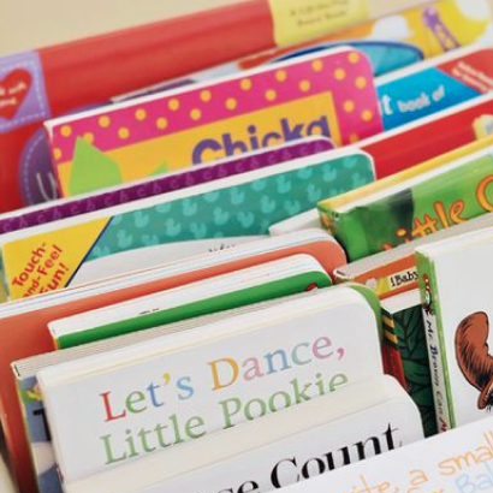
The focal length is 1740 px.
Question: From where this photo was taken, how far away is the white book cover near column 238, row 465?
A. 67 centimeters
B. 36 centimeters
Answer: A

Question: how far the white book cover near column 238, row 465 from the red board book near column 444, row 131
A. 23 centimeters
B. 8 centimeters
C. 13 centimeters
Answer: A

Question: I'd like the distance from the camera to the yellow polka dot book cover near column 219, row 118.
A. 166 centimeters
B. 82 centimeters
C. 41 centimeters
D. 334 centimeters
Answer: B

Question: How far from the camera would you say the red board book near column 444, row 131 is?
A. 141 centimeters
B. 82 centimeters
Answer: B

